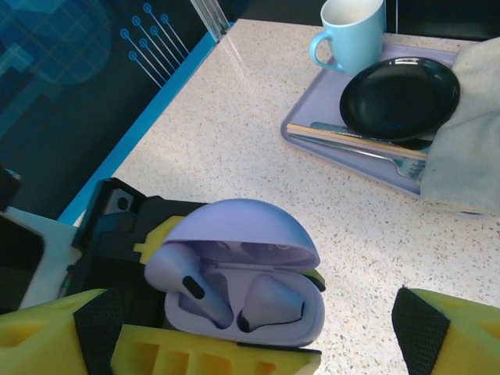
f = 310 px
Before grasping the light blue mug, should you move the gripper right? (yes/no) Yes.
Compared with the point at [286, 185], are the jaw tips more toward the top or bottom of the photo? Bottom.
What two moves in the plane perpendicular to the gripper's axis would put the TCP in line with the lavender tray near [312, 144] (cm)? right: 9, down: 7
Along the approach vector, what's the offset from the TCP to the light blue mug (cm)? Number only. 39
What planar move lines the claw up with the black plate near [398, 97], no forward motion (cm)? right: 20, up: 0
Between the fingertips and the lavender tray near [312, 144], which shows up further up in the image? The lavender tray near [312, 144].
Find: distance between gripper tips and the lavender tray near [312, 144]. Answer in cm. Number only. 39
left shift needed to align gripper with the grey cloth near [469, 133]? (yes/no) No.
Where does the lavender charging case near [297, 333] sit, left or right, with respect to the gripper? right
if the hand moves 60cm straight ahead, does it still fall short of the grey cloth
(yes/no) No.
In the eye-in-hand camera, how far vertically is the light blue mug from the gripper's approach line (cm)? up: 8
